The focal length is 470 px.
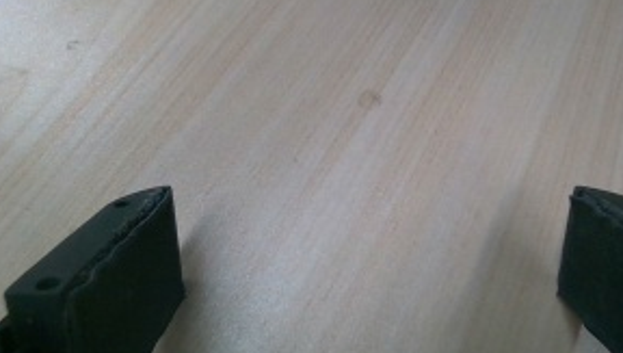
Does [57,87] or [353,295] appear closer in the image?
[353,295]

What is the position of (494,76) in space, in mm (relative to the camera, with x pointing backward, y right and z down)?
(-129, 51, -28)

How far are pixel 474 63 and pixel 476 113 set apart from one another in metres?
0.018

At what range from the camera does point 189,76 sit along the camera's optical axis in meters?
0.130

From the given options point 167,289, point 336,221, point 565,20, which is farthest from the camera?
point 565,20

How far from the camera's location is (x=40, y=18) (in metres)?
0.141

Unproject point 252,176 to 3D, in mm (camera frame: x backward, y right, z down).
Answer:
(-115, -14, 0)

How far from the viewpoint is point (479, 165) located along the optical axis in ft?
0.379

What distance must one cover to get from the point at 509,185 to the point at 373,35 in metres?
0.058

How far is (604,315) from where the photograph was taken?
0.243 feet

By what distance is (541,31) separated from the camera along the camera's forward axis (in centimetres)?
13.8

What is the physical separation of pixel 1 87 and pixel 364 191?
0.101 metres

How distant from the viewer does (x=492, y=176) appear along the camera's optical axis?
0.374 feet

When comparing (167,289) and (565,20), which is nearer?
(167,289)

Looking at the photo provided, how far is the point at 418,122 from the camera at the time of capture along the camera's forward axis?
12.2 centimetres

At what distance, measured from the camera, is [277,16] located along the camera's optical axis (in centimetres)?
14.1

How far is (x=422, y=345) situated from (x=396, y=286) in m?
0.013

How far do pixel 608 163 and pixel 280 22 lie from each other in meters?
0.097

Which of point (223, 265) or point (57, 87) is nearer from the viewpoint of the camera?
point (223, 265)

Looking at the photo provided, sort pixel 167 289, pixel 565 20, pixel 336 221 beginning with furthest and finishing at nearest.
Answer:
1. pixel 565 20
2. pixel 336 221
3. pixel 167 289

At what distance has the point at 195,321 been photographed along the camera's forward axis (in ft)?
0.323

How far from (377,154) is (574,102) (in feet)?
0.187

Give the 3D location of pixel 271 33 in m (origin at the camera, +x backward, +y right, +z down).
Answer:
(-0.137, -0.012, -0.041)
